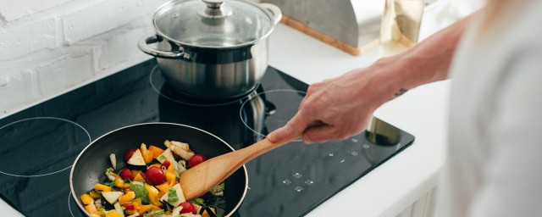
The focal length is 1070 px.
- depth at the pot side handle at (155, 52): 1.72 metres
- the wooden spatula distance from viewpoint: 1.55 metres
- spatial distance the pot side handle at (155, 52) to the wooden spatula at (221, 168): 0.27 metres
